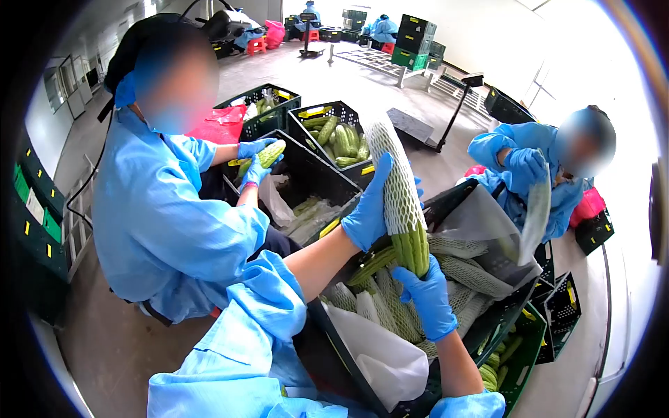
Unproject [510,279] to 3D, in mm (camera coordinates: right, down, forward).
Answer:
(546, 219, 501)

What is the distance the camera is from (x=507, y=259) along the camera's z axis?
1.752ft

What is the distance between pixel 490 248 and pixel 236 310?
2.429 ft

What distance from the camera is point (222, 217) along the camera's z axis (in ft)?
1.271

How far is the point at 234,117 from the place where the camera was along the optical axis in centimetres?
82.2

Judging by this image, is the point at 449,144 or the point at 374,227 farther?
the point at 449,144

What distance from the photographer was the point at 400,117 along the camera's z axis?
163.9cm

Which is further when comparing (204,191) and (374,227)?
(204,191)

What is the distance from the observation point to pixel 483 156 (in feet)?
1.814

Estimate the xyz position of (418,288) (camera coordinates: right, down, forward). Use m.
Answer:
(0.121, 0.118, 0.301)

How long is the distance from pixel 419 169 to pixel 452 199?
3.114 feet

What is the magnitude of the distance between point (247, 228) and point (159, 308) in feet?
1.131

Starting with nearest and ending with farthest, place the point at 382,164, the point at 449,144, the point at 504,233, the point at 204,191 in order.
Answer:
the point at 382,164
the point at 504,233
the point at 204,191
the point at 449,144

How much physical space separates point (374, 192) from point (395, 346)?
0.320 meters

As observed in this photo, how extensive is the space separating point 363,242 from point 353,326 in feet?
0.706

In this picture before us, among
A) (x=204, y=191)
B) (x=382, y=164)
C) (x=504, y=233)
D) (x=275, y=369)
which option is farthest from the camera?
(x=204, y=191)

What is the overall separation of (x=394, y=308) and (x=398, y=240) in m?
0.354

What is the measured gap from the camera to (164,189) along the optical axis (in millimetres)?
251

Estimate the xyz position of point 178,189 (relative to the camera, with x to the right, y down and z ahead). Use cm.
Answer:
(-26.2, -3.6, 27.7)

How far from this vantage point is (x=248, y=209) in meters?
0.486

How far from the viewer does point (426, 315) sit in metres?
0.292

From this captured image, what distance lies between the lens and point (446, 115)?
2.051 m
